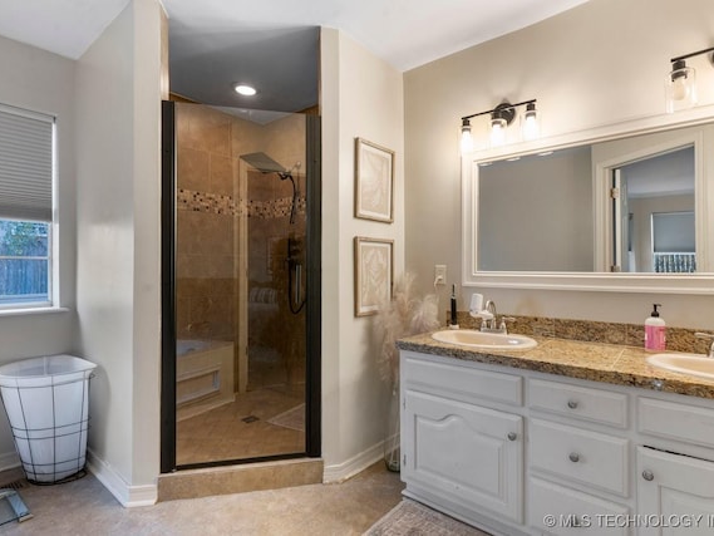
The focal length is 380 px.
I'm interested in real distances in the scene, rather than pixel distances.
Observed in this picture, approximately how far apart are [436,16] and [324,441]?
8.04 feet

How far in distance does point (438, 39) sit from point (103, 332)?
2612mm

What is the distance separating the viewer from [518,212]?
86.2 inches

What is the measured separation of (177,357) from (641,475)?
6.98 ft

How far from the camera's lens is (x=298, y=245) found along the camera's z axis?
7.60 feet

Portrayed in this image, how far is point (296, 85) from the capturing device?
3038mm

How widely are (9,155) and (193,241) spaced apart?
1354 millimetres

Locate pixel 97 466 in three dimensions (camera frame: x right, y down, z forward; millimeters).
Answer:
(-1497, 1146, 2290)

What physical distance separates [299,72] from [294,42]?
40 centimetres

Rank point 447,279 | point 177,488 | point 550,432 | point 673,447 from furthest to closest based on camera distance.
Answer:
point 447,279 → point 177,488 → point 550,432 → point 673,447

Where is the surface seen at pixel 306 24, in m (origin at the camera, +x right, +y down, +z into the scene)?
(-0.28, -1.40, 2.22)

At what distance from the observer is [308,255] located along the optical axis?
88.4 inches

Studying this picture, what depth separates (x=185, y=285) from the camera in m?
2.16

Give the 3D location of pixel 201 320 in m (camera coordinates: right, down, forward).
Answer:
(-0.89, 0.30, 2.26)

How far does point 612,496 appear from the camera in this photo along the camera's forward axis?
1375 mm

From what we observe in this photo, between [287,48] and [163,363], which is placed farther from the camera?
[287,48]

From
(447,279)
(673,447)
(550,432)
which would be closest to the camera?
(673,447)

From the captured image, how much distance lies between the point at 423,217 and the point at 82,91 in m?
2.36

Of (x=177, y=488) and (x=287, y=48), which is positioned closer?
(x=177, y=488)

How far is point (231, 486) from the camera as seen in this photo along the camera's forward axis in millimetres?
2085

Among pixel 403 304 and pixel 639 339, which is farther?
pixel 403 304

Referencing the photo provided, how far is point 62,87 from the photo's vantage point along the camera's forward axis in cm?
261

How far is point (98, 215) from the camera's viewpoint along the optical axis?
2332 millimetres
